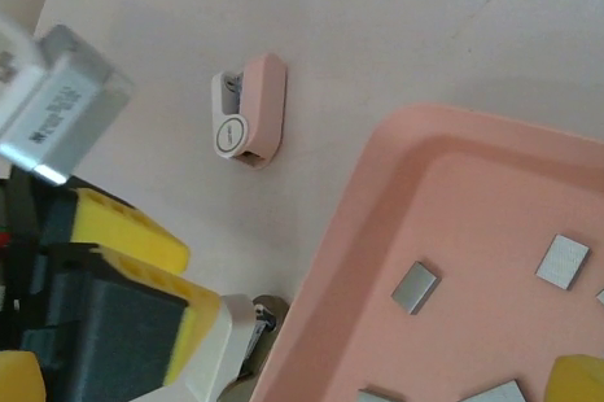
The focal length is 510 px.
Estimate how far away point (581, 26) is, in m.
0.21
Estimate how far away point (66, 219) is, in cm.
21.4
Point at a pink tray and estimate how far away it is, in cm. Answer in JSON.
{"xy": [463, 192], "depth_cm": 22.2}
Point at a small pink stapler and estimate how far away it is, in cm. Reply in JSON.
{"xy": [246, 99], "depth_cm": 29.4}
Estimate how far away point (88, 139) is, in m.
0.17
